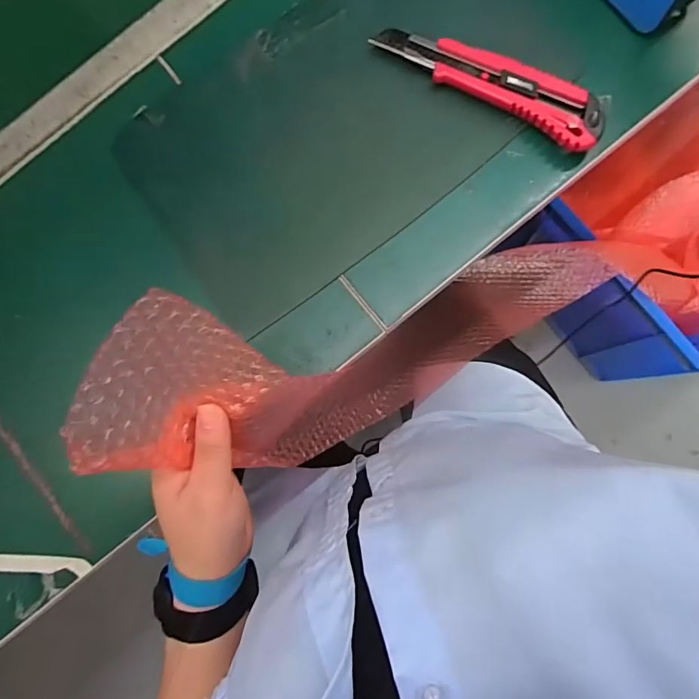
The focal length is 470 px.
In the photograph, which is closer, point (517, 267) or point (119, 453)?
point (119, 453)

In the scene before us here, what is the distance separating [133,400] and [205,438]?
0.053m

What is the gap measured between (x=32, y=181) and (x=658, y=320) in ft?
2.526

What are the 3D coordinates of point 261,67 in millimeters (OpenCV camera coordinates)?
(-71, -229, 384)

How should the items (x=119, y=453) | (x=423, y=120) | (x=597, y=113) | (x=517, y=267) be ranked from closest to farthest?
(x=119, y=453) → (x=597, y=113) → (x=423, y=120) → (x=517, y=267)

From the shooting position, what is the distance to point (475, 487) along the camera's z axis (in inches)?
9.73

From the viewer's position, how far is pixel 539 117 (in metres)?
0.339

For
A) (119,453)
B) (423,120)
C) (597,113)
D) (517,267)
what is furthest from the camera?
(517,267)

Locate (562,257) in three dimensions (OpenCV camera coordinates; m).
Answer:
(0.309, -0.134, 0.687)

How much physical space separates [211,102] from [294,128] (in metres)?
0.072

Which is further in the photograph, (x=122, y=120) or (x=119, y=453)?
(x=122, y=120)

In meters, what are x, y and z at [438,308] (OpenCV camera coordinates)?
(0.121, -0.056, 0.649)

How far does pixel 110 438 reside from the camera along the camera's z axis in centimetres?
23.7

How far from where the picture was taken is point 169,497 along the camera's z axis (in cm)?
28.0

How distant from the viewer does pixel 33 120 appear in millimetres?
395

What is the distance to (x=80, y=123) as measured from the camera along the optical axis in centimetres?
38.9

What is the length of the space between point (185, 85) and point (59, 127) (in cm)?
11.0

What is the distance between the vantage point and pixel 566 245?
27.08 inches

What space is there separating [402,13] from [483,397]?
38.0cm

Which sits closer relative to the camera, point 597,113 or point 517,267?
point 597,113

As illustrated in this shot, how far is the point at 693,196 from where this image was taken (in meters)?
0.811

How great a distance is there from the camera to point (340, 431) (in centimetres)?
44.6

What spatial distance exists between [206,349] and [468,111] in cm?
26.8
